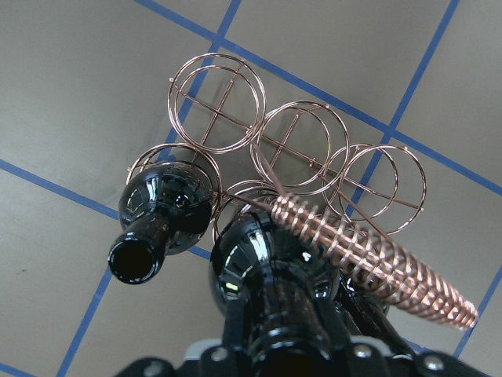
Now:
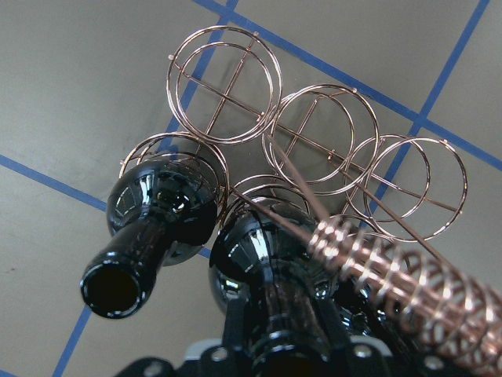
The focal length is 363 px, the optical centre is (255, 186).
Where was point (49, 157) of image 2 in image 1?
[58, 167]
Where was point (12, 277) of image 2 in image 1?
[23, 278]
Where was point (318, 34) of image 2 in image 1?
[298, 57]
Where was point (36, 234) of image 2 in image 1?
[46, 238]
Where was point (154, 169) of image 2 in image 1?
[158, 173]
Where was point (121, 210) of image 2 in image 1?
[131, 207]
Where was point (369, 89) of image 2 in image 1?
[344, 104]
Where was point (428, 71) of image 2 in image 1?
[395, 88]
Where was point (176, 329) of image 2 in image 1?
[174, 324]
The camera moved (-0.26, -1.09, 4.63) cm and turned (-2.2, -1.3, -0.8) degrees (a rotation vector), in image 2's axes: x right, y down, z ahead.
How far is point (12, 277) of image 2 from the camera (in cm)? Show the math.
Match in image 1: (23, 278)
Lens distortion: small
With the camera's turn undone = (23, 278) rotated by (2.2, 1.3, 0.8) degrees = (35, 259)
Disparity in x = 35 - 12 = 23 px
Pixels from centre = 35 - 255 = -220 px
Depth = (focal length × move right - pixels from centre × move ahead) / disparity = (363 × (-0.26) - (-220) × 4.63) / 23 = (-94.38 - (-1018.6)) / 23 = 924.22 / 23 = 40.2 cm
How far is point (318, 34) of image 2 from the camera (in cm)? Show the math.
Match in image 1: (298, 57)
Lens distortion: small
With the camera's turn undone = (298, 57) rotated by (2.2, 1.3, 0.8) degrees = (309, 41)
Disparity in x = 309 - 318 = -9 px, too small to triangulate
Estimated depth ≈ 37.5 cm
